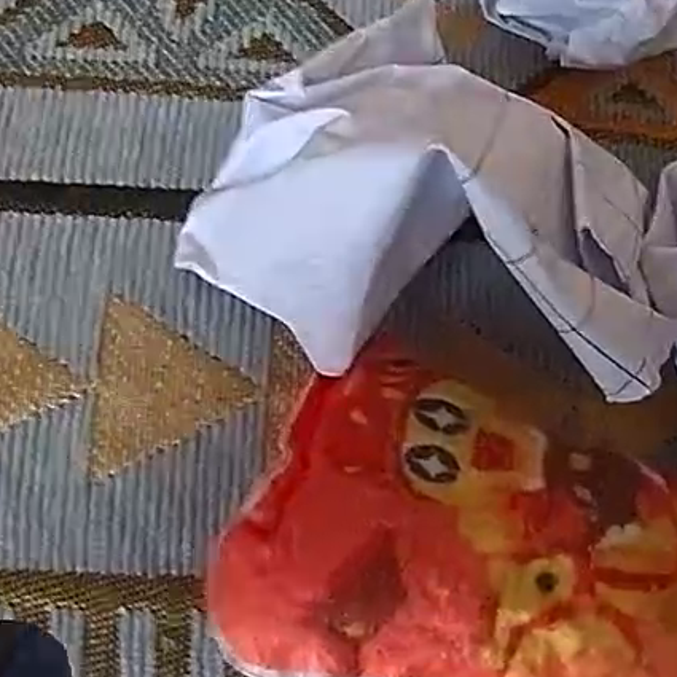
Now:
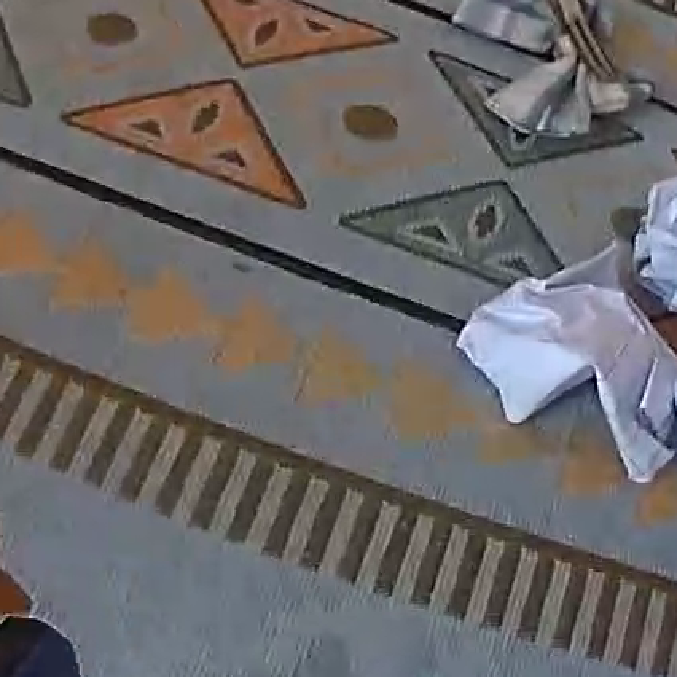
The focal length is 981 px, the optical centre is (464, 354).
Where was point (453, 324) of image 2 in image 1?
[166, 205]
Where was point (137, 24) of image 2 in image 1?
out of view
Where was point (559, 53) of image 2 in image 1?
out of view
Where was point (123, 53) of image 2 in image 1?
out of view
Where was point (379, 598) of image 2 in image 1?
out of view
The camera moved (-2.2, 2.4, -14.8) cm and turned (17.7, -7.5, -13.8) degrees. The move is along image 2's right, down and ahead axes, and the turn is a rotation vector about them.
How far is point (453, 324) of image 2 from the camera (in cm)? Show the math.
Match in image 1: (166, 205)
Lens distortion: too large to triangulate
Depth ~ 30.2 cm
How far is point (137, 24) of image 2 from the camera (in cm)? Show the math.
Match in image 1: out of view, so can't triangulate
Depth ~ 31.9 cm
